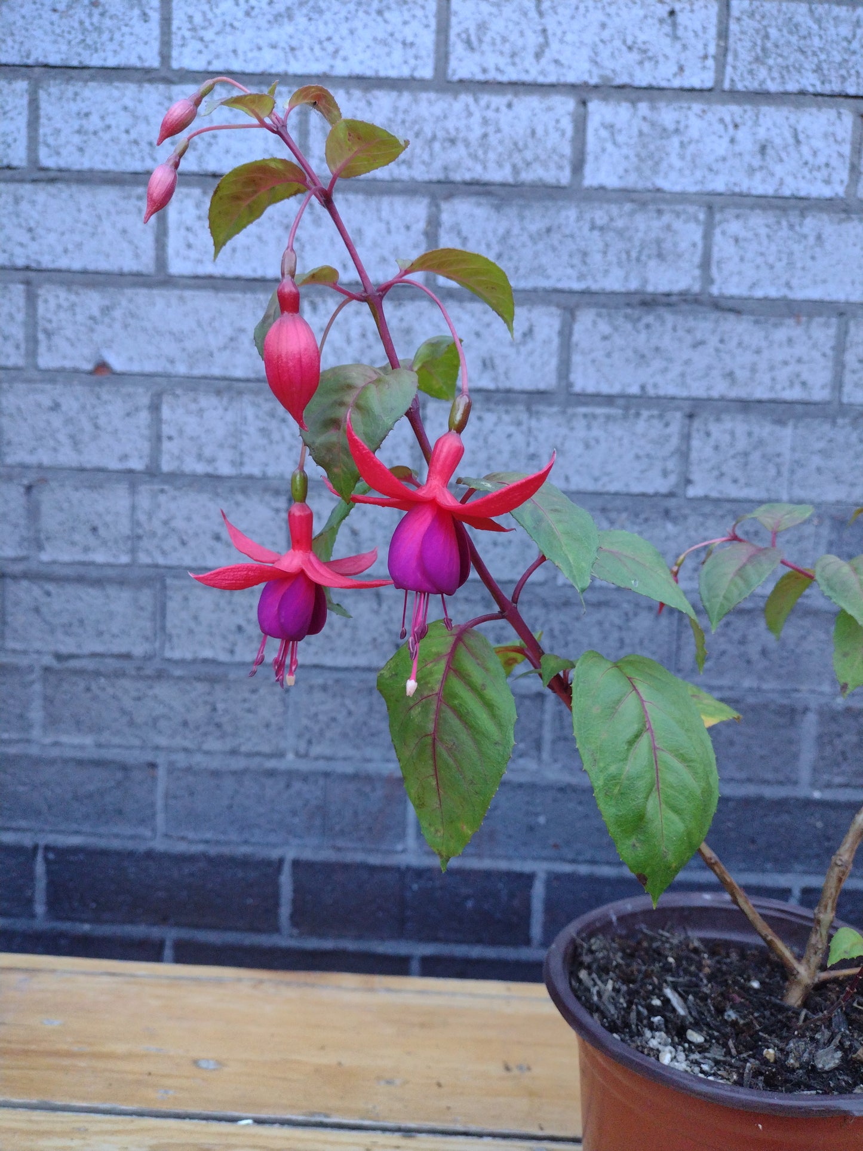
Prompt: How much jaw opening does the green leaf @ column 645, row 762 require?
Response: 1.4 in

Prompt: How much jaw opening does the elongated pink bud @ column 291, row 356 require?
Response: 0.6 in

Prompt: I'd like the real length of the pink and purple fuchsia flower @ column 433, row 526, please.
Response: 2.6 in

Prompt: What is the Euclidean distance between the pink and purple fuchsia flower @ column 433, row 526 and the elongated pink bud @ column 291, row 356?
Response: 2.2 in

Prompt: The green leaf @ column 645, row 762 — depth?
Response: 13.8 in

Prompt: Estimate the actual length of the elongated pink bud @ column 291, row 356.
Response: 1.5 in

